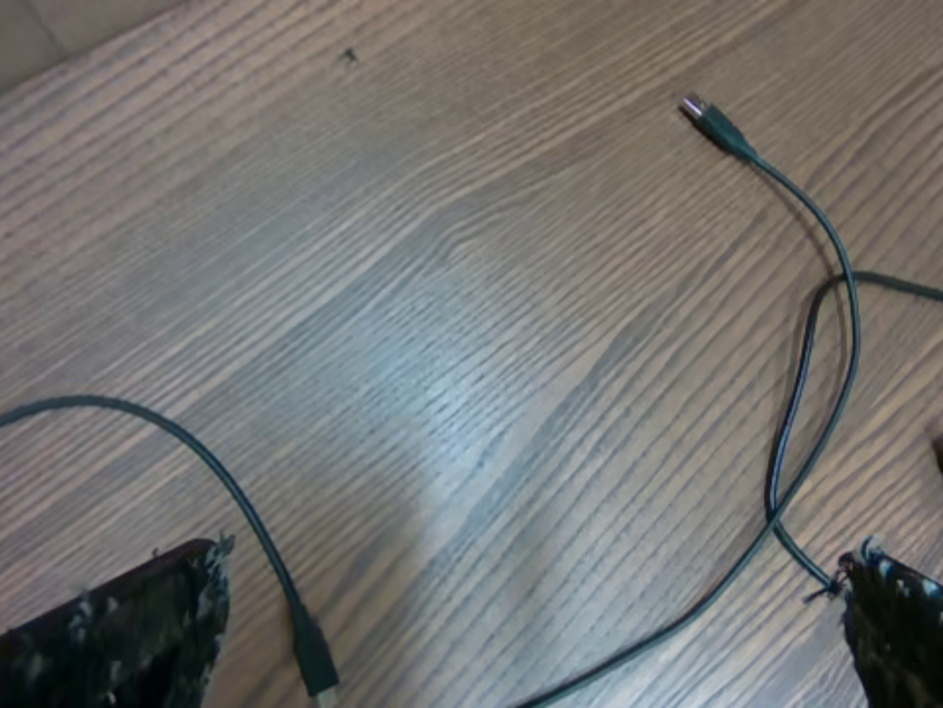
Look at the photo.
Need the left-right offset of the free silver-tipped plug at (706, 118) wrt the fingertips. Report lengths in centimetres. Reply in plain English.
The left/right gap between the gripper fingers and the free silver-tipped plug at (706, 118) measures 8.8 cm to the right.
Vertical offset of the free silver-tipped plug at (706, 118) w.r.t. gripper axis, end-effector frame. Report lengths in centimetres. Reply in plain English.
For the arm to point straight at the free silver-tipped plug at (706, 118), its up/down shift in the gripper's own frame is 3.4 cm up.
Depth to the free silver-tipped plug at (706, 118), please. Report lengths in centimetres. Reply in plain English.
The camera sees the free silver-tipped plug at (706, 118) at a depth of 35.0 cm.
